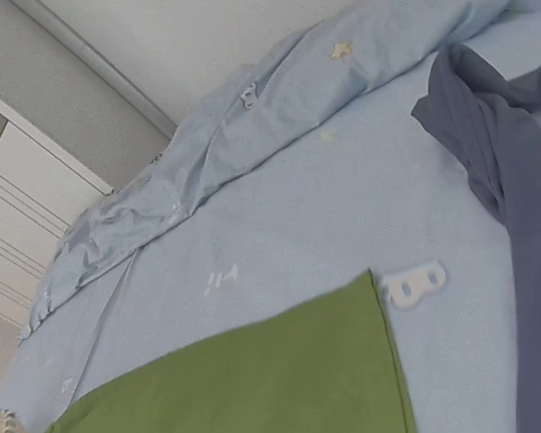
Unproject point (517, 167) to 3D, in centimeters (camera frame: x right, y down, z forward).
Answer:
(14.5, -3.8, 19.9)

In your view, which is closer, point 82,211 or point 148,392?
point 148,392

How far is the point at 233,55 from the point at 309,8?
13.59 inches

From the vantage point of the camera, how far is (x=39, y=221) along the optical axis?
1473mm

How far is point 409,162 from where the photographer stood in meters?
0.337

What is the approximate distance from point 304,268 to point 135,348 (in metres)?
0.269

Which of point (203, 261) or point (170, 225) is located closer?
point (203, 261)

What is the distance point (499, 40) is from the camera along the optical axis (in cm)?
40.0

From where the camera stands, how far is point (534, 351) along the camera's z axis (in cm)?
13.8

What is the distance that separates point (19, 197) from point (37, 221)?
5.38 inches

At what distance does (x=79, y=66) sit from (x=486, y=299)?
5.780ft

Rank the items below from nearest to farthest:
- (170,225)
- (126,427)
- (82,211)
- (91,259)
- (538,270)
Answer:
(538,270)
(126,427)
(170,225)
(91,259)
(82,211)

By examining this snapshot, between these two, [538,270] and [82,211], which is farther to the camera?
[82,211]

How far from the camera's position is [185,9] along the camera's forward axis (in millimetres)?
1409

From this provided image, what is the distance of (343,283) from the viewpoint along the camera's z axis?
281mm

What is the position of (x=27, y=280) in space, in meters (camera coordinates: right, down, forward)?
(-1.311, 0.263, 1.750)

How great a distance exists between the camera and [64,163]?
4.222 feet

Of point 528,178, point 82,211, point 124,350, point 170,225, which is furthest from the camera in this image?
point 82,211

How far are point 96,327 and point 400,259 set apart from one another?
53.6 centimetres

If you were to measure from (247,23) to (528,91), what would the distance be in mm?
1360

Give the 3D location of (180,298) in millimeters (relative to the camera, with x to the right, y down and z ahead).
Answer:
(-114, 99, 445)

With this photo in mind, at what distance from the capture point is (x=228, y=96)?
71.8cm

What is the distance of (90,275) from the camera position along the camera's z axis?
824 millimetres
